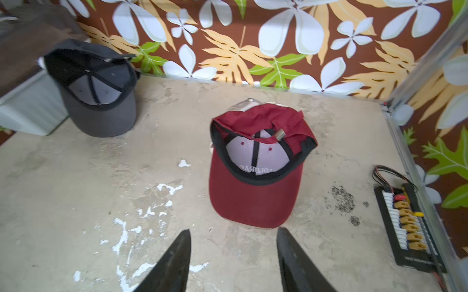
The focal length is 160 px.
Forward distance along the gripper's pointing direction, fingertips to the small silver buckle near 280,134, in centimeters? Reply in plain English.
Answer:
Approx. 25.0 centimeters.
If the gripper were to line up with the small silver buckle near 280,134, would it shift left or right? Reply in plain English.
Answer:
The answer is right.
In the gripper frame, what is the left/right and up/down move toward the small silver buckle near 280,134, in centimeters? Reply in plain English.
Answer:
Go 9.5 centimeters right and 4.4 centimeters down.
